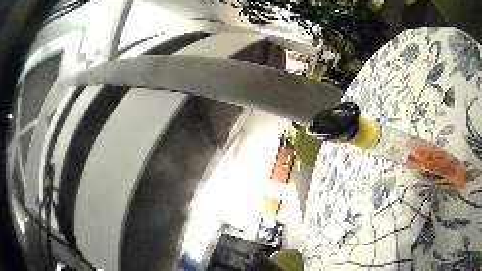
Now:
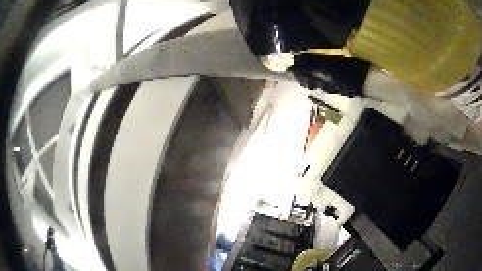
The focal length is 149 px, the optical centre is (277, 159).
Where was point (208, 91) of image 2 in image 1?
[193, 108]
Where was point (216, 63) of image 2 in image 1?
[207, 87]
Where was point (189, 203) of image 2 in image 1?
[161, 214]
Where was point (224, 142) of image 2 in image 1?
[200, 159]
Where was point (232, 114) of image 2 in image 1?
[210, 133]
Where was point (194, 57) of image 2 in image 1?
[188, 77]
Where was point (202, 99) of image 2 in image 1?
[188, 115]
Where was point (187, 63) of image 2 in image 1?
[180, 81]
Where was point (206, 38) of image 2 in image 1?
[202, 62]
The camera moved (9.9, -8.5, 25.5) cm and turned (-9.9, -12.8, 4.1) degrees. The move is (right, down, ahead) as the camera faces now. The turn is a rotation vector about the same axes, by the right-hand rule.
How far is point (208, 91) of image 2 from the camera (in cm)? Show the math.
Same point in image 1: (193, 108)
Lens distortion: too large to triangulate
Depth by eye ≈ 191.0 cm
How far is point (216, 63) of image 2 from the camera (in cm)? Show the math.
Same point in image 1: (207, 87)
Lens distortion: too large to triangulate
Depth by eye ≈ 149.9 cm
